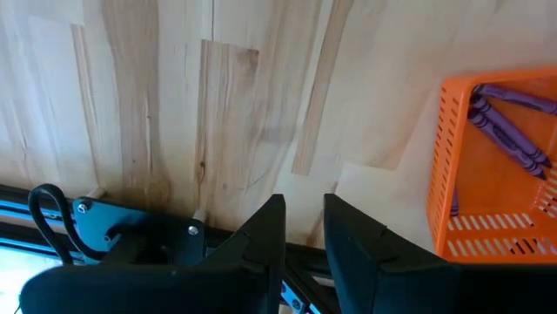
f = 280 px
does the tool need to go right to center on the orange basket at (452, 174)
Yes
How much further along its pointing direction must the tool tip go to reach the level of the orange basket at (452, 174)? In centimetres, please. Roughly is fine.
7
